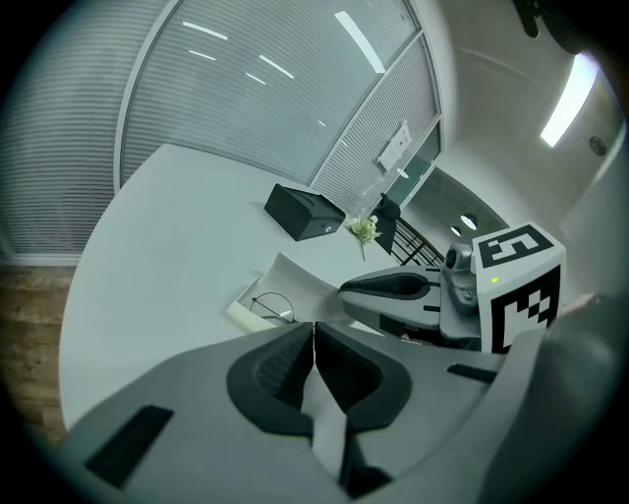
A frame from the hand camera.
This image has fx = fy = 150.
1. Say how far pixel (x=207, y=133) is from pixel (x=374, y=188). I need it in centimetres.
168.7
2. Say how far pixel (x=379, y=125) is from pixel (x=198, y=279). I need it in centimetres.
156.8
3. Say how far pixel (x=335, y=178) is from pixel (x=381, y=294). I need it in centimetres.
124.0
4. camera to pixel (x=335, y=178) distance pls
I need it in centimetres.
118.0
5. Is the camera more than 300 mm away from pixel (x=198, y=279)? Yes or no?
no
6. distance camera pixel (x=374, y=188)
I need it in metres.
1.645
